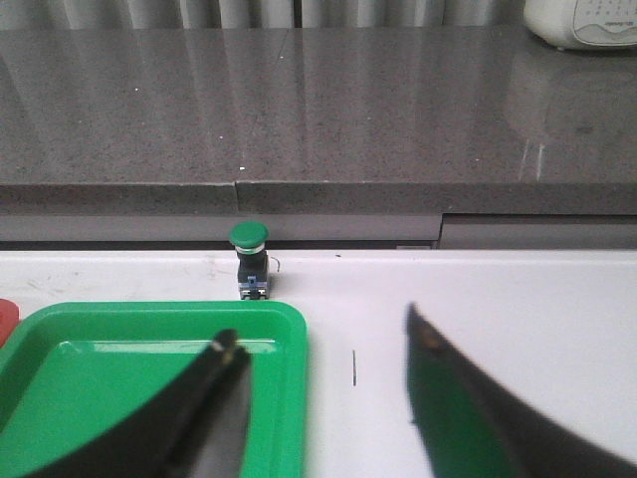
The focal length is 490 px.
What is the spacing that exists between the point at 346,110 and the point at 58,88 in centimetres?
44.0

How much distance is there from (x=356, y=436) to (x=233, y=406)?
1.088 ft

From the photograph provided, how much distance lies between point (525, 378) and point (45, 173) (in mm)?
518

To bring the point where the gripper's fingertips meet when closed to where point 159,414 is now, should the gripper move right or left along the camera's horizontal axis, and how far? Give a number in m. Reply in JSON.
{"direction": "left", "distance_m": 0.028}

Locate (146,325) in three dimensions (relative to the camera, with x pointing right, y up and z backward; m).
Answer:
(-0.155, -0.090, -0.454)

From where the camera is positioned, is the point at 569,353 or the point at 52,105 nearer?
the point at 569,353

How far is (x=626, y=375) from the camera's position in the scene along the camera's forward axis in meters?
0.42

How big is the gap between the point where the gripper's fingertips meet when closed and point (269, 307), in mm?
340

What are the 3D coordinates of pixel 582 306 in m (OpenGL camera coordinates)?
(0.262, -0.077, -0.485)

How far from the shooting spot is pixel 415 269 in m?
0.54

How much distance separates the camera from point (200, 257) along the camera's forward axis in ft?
1.84

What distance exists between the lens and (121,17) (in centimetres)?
104.5

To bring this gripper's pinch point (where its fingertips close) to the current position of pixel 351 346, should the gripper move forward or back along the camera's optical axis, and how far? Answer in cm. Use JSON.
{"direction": "forward", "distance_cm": 33.5}

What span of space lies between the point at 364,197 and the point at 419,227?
3.22 inches

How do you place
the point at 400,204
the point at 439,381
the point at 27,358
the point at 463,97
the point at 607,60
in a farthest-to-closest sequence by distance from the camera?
the point at 607,60 → the point at 463,97 → the point at 400,204 → the point at 27,358 → the point at 439,381

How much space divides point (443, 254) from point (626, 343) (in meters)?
0.19

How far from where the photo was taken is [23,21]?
3.449ft

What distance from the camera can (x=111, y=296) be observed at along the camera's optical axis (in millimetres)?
512

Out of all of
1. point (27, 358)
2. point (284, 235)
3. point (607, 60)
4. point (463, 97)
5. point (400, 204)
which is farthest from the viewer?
point (607, 60)

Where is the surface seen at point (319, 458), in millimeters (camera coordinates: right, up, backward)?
(3, -172, -368)

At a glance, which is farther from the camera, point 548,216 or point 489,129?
point 489,129

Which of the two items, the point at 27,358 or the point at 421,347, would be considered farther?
the point at 27,358

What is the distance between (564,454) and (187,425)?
5.4cm

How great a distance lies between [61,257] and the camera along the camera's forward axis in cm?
56.6

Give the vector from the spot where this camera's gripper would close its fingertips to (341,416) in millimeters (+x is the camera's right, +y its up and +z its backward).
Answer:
(18, -120, -278)

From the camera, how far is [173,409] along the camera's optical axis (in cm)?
7.8

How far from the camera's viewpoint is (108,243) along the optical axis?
22.97 inches
